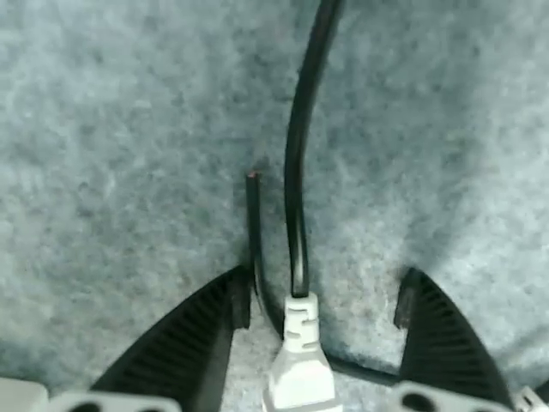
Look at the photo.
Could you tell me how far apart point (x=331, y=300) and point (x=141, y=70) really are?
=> 0.083 meters
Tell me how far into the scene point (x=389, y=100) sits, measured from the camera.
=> 0.099 meters
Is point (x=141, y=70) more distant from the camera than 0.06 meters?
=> yep
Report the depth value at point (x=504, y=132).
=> 0.103 meters
